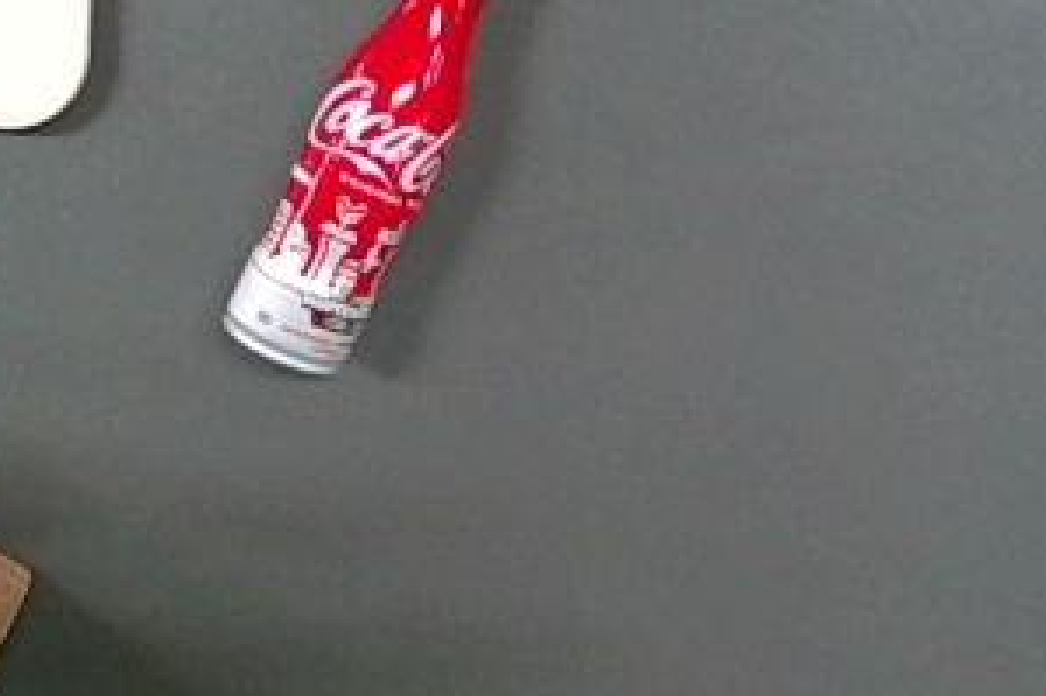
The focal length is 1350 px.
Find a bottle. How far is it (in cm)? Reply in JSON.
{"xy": [379, 138], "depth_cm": 51.5}
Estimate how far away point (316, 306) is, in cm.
52.8
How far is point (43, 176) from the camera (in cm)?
57.0
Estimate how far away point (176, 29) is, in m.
0.558
